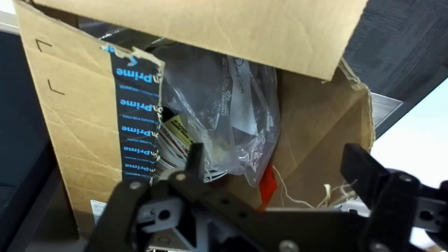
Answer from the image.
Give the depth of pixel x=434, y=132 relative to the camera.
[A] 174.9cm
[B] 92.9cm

A

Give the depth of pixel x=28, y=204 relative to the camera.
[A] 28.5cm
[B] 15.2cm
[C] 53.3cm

A

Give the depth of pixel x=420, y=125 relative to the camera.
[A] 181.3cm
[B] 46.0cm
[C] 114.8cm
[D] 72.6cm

A

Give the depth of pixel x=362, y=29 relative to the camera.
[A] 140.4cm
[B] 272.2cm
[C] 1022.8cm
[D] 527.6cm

A

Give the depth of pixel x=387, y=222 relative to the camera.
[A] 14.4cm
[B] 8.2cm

B

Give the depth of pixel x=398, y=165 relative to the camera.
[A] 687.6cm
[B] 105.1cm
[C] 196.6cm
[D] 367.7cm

C

